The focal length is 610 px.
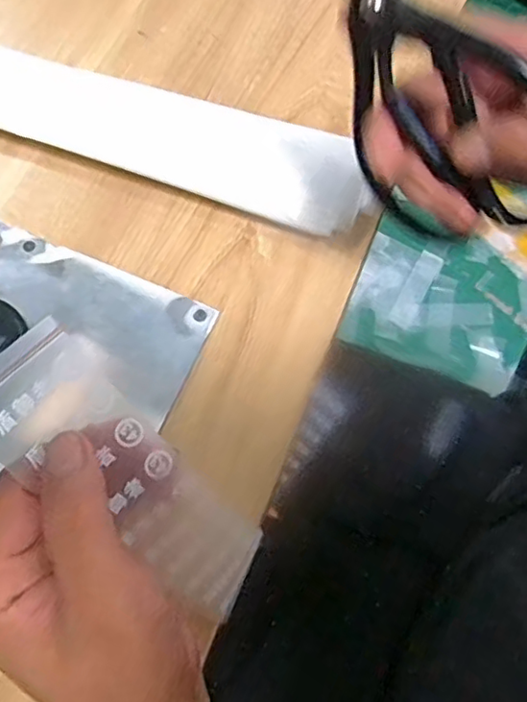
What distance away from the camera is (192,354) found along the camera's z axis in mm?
338

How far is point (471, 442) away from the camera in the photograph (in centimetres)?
53.8

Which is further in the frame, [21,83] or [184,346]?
[21,83]

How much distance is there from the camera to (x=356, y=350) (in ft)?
1.97

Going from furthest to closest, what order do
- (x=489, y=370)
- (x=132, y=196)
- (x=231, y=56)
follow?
(x=489, y=370) → (x=231, y=56) → (x=132, y=196)

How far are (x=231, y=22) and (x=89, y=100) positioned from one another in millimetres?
124

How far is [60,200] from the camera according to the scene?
0.37 meters

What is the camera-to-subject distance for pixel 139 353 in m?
0.34

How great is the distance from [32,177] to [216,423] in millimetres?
200

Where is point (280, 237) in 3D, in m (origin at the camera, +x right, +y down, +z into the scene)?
(0.010, -0.069, 0.361)

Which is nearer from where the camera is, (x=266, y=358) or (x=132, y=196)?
(x=266, y=358)

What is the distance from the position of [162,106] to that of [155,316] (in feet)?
0.47

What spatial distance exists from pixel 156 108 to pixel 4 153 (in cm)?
10.3

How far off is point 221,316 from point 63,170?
145 millimetres

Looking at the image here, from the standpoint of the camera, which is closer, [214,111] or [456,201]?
[456,201]

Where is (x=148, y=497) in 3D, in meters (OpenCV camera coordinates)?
(-0.042, 0.053, 0.227)

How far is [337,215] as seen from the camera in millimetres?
356

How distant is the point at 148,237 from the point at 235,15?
190 millimetres

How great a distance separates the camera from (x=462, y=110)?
0.816 feet

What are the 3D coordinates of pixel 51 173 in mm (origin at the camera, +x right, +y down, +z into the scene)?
(-136, -114, 379)

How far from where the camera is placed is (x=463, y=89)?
243 millimetres

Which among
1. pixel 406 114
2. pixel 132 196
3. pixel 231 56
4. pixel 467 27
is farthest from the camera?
pixel 231 56

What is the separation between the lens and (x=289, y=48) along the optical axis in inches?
16.09
